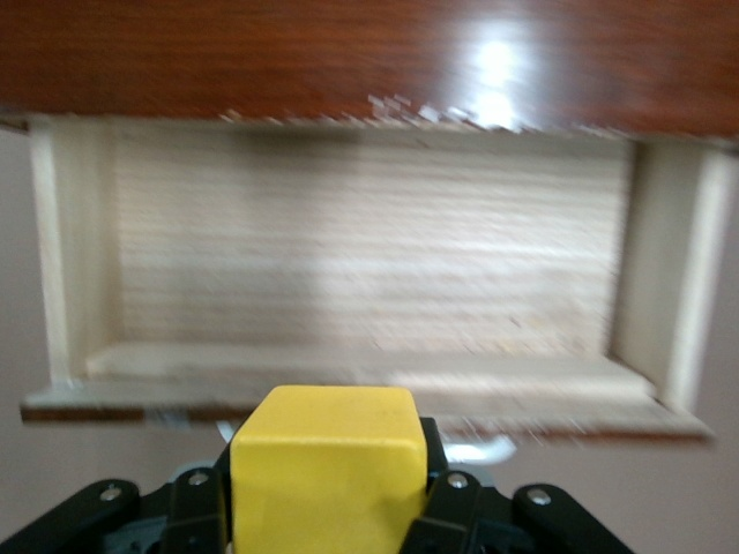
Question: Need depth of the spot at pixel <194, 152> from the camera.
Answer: The camera is 251 millimetres from the spot at pixel <194, 152>.

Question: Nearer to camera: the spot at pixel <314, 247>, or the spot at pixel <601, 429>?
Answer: That would be the spot at pixel <601, 429>.

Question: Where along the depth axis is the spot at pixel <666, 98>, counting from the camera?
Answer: Around 167 millimetres.

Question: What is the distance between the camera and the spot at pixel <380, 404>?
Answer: Roughly 135 millimetres from the viewpoint.

